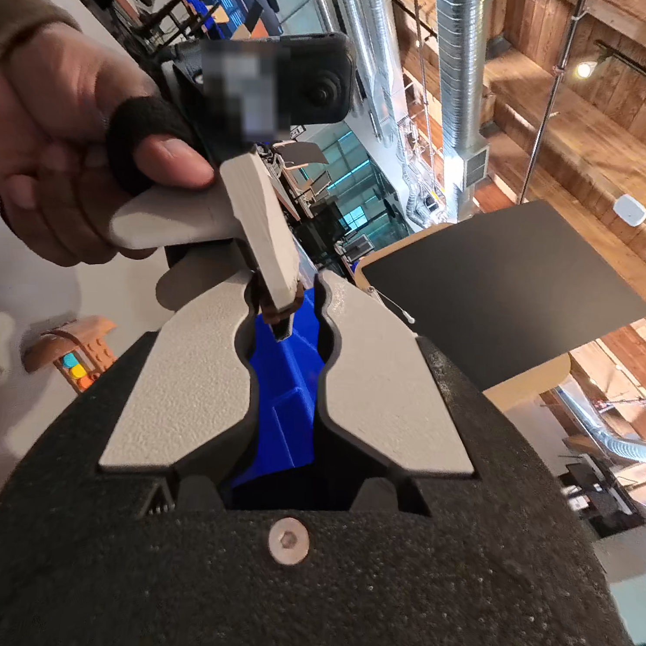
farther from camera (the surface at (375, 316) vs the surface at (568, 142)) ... The surface at (568, 142).
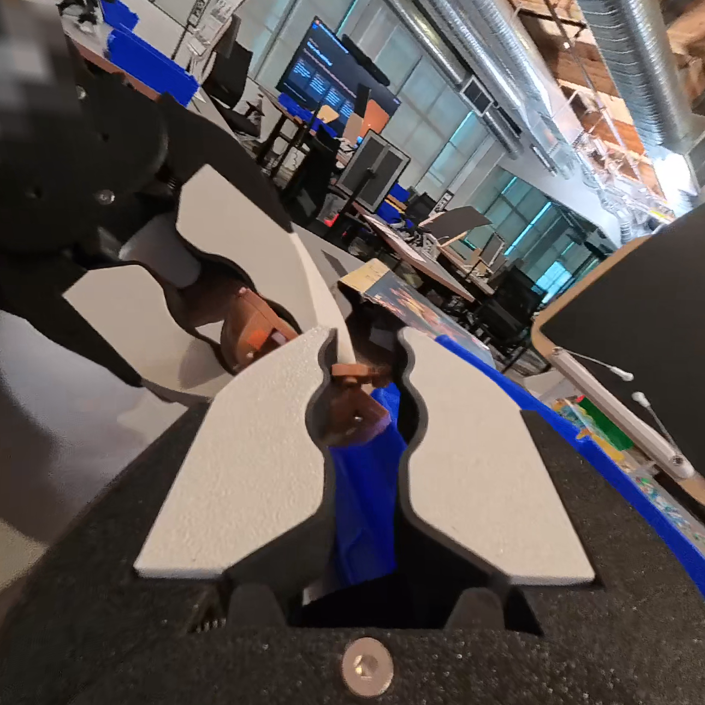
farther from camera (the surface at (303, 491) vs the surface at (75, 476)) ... The surface at (75, 476).
